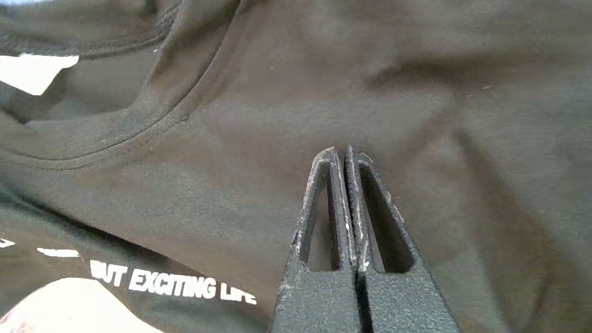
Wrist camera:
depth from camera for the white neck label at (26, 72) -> 16 centimeters
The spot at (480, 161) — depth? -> 12 centimeters
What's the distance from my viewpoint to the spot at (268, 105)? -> 14 centimeters
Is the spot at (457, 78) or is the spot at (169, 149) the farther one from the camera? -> The spot at (169, 149)
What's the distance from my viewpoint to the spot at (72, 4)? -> 16 centimeters
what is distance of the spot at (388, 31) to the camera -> 12 centimeters
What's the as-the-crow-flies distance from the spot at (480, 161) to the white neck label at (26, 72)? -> 20 centimeters
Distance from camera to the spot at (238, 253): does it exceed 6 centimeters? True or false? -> True
